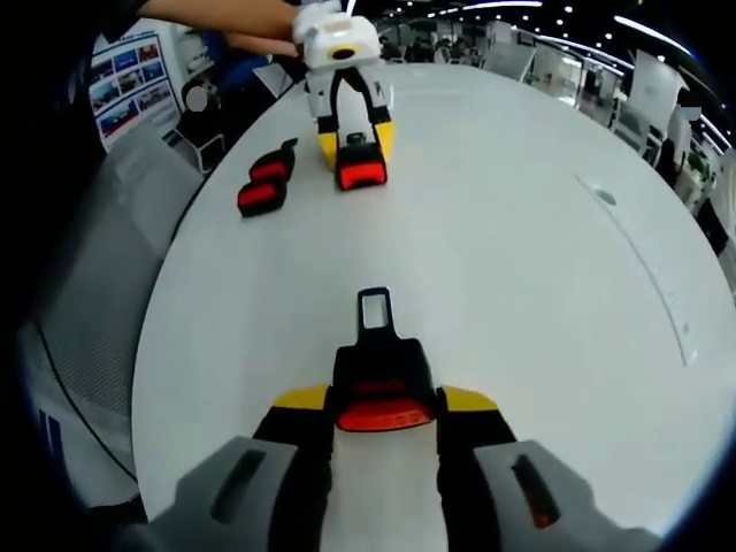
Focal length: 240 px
> How do the point at <385, 257> and the point at <179, 227> compare, which is closer to the camera?
the point at <385, 257>
> For this photo, is the point at <458, 254> or the point at <428, 158> closer to the camera?
the point at <458, 254>
> How far do you reckon the point at <449, 296> is from the point at <307, 336>? No need to be exact. Don't use digits.
ten centimetres
> Compute the depth of the point at <307, 336> in camera coordinates. No need to be exact. Don't use digits.
fifteen centimetres
> Quick one: depth of the point at <552, 443>? No need to be exact. Don't use digits.
nine centimetres
> Please determine how far apart the point at <458, 254> and the point at <179, 227> are. No need to be exact. Don't use digits.
thirty-seven centimetres
